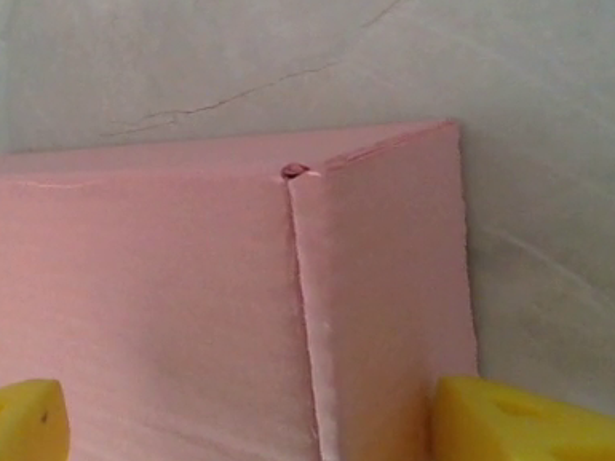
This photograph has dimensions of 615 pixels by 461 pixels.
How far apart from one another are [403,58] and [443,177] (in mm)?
23

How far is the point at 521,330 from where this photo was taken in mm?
109

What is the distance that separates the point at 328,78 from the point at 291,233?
48mm

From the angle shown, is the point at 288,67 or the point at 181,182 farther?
the point at 288,67

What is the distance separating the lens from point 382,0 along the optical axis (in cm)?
10.6

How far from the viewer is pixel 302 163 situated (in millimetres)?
77

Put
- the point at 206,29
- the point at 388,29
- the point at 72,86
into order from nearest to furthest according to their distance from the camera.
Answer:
the point at 388,29, the point at 206,29, the point at 72,86

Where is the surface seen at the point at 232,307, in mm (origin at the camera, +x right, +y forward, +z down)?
(-10, 86, 10)

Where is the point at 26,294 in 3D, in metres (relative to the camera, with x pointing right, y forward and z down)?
(-0.055, 0.118, 0.013)

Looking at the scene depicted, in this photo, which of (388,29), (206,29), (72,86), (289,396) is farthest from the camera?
(72,86)

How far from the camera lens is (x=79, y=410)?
118mm

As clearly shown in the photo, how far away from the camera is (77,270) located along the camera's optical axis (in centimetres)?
10.6

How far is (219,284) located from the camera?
0.087m

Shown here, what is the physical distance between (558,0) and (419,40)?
0.022 metres

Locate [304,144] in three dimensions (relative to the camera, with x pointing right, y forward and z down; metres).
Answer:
(-0.001, 0.100, -0.014)

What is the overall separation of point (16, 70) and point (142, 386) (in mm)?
117

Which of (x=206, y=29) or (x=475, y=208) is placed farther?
(x=206, y=29)

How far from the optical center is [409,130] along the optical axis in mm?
95

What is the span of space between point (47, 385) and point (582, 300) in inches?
3.16

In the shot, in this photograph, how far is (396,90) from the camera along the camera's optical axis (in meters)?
0.109

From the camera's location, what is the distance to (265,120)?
12.7cm

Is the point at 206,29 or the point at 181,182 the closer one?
the point at 181,182

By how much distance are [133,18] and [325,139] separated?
0.069 metres
